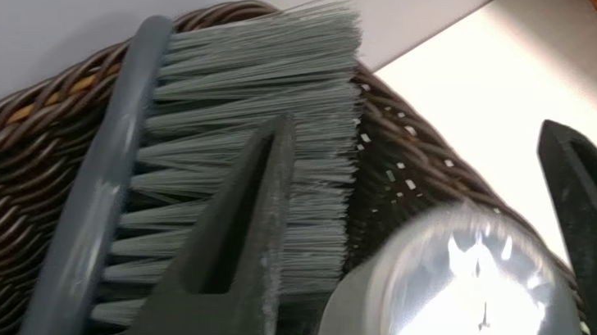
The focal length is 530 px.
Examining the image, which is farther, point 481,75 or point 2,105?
point 481,75

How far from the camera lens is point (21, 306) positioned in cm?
23.3

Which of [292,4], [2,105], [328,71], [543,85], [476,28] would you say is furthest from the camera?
[476,28]

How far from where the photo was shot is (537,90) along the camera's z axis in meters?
0.317

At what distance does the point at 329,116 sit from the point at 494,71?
212 millimetres

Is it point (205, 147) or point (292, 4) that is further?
point (292, 4)

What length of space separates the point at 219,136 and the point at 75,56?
0.073m

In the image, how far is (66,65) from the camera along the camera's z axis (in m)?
0.190

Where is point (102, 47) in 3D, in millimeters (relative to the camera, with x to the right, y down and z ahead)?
(-67, -42, 194)

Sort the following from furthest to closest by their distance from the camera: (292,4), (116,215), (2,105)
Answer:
1. (292,4)
2. (2,105)
3. (116,215)

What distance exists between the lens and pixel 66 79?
0.621 feet

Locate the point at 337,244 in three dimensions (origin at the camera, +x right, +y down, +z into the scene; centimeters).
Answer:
(1.1, 2.1, 14.8)

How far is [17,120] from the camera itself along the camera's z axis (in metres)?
0.184

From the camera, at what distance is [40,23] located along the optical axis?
174mm

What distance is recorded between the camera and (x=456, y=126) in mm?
306

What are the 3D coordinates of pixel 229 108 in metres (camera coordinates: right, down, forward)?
(-0.019, -0.017, 0.152)

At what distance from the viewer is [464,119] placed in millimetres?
309

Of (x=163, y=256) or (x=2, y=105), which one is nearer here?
(x=163, y=256)

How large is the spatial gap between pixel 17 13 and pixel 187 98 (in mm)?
61

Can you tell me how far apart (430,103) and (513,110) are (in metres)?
0.052

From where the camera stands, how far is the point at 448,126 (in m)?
0.306

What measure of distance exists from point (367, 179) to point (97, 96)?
99 mm

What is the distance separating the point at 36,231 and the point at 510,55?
0.284 meters
